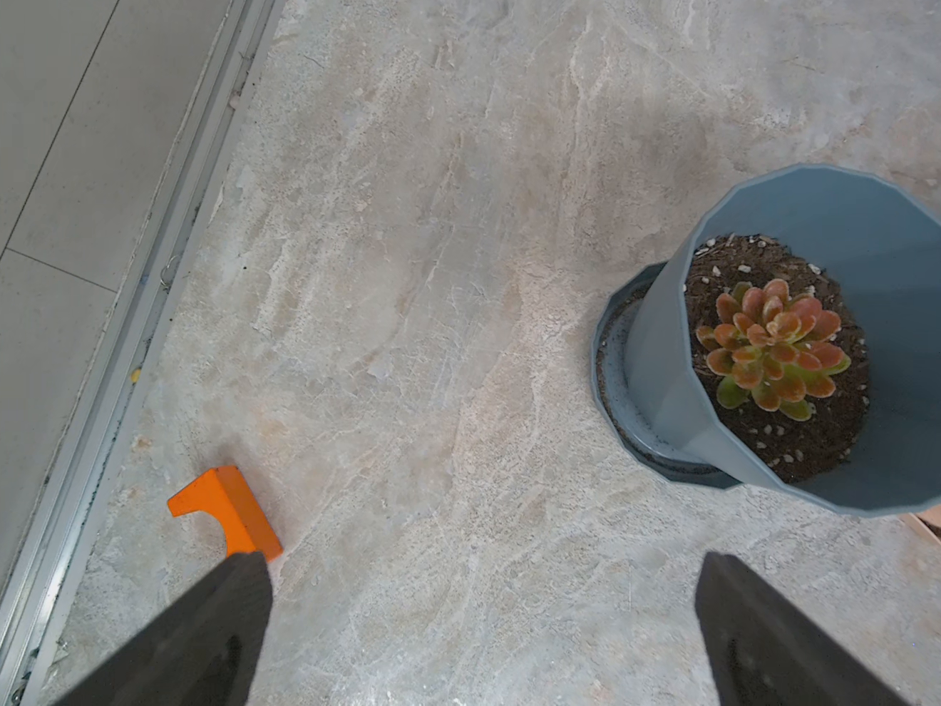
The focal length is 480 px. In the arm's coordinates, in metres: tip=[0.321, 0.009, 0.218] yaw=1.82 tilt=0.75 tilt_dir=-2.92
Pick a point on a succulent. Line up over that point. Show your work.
Succulent: at (775, 356)
Going straight down, the gripper lands at: (473, 486)
Gap right in the picture ≈ 0.142 m
Gap up in the picture ≈ 0.059 m
Picture right, in the arm's axes = (cos(yaw), sin(yaw)) = (cos(1.82), sin(1.82)) = (-0.247, 0.969)
Picture up, in the arm's axes = (-sin(yaw), cos(yaw)) = (-0.969, -0.247)
Move = gap right · picture right + gap up · picture up = 0.142 · (-0.247, 0.969) + 0.059 · (-0.969, -0.247) = (-0.092, 0.123) m
Target = tip + move = (0.321, 0.009) + (-0.092, 0.123) = (0.229, 0.132) m
Distance to move = √((-0.092)² + 0.123²) = 0.154 m
Lined up before moving (within 0.02 m)? 0.154 ≥ 0.02, so no
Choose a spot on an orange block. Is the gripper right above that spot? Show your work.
Orange block: at (219, 496)
Going straight down, the gripper lands at: (473, 486)
Gap right in the picture ≈ -0.141 m
Gap up in the picture ≈ -0.002 m
Picture right, in the arm's axes = (cos(yaw), sin(yaw)) = (cos(1.82), sin(1.82)) = (-0.247, 0.969)
Picture up, in the arm's axes = (-sin(yaw), cos(yaw)) = (-0.969, -0.247)
Move = gap right · picture right + gap up · picture up = -0.141 · (-0.247, 0.969) + (-0.002) · (-0.969, -0.247) = (0.037, -0.136) m
Target = tip + move = (0.321, 0.009) + (0.037, -0.136) = (0.358, -0.127) m
Distance to move = √(0.037² + (-0.136)²) = 0.141 m
Lined up (within 0.02 m)? 0.141 ≥ 0.02, so no
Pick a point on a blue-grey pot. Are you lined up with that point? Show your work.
Blue-grey pot: at (918, 291)
Going straight down, the gripper lands at: (473, 486)
Gap right in the picture ≈ 0.212 m
Gap up in the picture ≈ 0.087 m
Picture right, in the arm's axes = (cos(yaw), sin(yaw)) = (cos(1.82), sin(1.82)) = (-0.247, 0.969)
Picture up, in the arm's axes = (-sin(yaw), cos(yaw)) = (-0.969, -0.247)
Move = gap right · picture right + gap up · picture up = 0.212 · (-0.247, 0.969) + 0.087 · (-0.969, -0.247) = (-0.137, 0.184) m
Target = tip + move = (0.321, 0.009) + (-0.137, 0.184) = (0.184, 0.193) m
Distance to move = √((-0.137)² + 0.184²) = 0.229 m
Lined up (within 0.02 m)? 0.229 ≥ 0.02, so no
